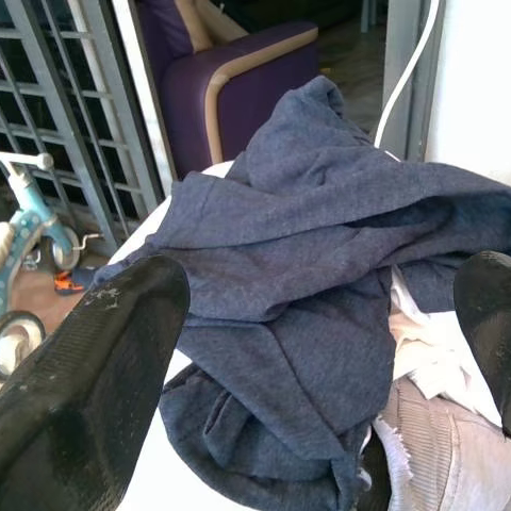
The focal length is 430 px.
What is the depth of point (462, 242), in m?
0.202
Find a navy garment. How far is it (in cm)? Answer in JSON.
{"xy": [326, 245], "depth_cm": 20.4}
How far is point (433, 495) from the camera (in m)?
0.189
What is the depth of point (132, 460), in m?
0.072
